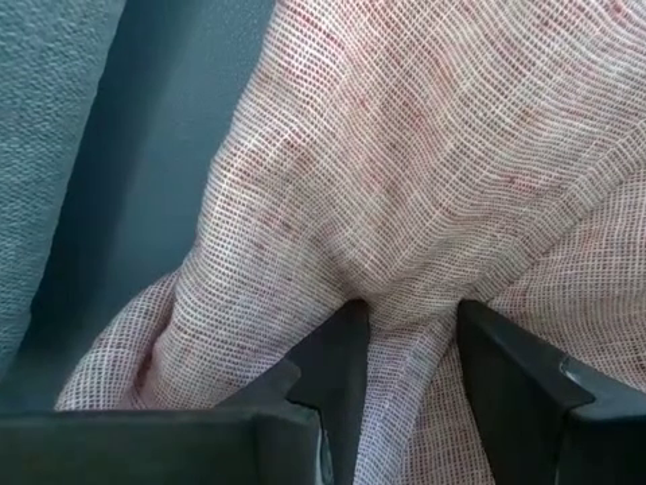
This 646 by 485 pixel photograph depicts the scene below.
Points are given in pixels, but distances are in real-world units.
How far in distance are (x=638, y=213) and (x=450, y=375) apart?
0.06m

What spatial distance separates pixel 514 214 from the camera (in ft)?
0.30

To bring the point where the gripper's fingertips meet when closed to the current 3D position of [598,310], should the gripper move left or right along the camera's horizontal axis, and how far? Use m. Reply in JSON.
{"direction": "right", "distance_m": 0.042}

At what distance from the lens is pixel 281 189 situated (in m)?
0.09

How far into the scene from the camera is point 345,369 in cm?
7.3

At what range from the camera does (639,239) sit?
0.284 feet

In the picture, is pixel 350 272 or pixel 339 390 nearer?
pixel 339 390

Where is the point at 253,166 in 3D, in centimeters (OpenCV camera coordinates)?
(-1.3, -1.5, 8.6)

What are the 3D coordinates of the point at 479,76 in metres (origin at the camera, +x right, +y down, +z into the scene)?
(0.029, -0.031, 0.077)

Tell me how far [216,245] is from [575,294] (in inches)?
3.13

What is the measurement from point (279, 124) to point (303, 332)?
4.6cm

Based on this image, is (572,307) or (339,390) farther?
(572,307)

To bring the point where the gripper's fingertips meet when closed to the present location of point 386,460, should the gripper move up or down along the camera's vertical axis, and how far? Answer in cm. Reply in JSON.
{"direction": "down", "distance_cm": 3.3}

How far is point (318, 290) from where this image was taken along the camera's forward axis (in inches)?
3.91

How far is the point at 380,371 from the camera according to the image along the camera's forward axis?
0.11 meters

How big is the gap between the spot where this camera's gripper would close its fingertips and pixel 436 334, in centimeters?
0.7

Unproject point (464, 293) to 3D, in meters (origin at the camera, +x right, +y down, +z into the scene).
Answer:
(0.034, 0.012, 0.101)

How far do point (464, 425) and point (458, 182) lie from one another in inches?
2.35

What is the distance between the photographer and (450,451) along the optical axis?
103 mm

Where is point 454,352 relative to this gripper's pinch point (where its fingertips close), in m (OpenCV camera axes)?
(0.011, 0.007, -0.001)

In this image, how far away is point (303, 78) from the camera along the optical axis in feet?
0.27

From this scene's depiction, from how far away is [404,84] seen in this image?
0.08 m

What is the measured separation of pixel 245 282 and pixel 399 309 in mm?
36

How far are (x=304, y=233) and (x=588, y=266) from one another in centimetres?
6.3
